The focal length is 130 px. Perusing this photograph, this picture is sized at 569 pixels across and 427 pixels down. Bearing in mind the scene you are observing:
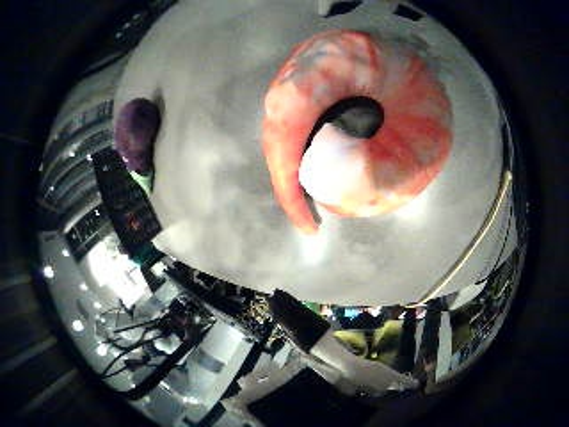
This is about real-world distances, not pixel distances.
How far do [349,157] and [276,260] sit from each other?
0.153 metres

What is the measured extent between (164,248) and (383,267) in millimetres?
724

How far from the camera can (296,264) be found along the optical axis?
163 mm

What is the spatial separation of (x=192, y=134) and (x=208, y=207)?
10.0 cm

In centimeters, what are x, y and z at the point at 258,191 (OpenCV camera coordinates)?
(-2.3, -1.9, 13.2)

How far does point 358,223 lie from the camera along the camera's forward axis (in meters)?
0.109

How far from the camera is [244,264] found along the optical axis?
0.692 ft

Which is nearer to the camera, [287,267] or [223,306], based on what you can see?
[287,267]

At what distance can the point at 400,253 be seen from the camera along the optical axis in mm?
104

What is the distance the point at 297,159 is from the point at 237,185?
0.081 m

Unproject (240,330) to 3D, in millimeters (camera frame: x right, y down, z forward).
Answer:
(-119, 346, 293)

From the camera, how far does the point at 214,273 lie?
0.298 metres

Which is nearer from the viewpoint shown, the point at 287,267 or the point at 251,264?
the point at 287,267

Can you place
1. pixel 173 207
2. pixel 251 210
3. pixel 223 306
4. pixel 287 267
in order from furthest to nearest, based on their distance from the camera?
pixel 223 306
pixel 173 207
pixel 287 267
pixel 251 210

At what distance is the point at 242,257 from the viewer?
7.95 inches

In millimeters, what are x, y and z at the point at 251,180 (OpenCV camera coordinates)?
(-30, -30, 129)

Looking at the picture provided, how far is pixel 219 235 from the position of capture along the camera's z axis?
19.9 centimetres

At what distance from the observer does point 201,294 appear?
1.187 feet

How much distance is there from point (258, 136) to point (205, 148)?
0.073 m

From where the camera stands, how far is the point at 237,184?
0.453 feet

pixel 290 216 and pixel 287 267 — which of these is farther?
pixel 287 267

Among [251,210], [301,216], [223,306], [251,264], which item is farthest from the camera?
[223,306]

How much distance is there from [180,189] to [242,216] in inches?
5.18
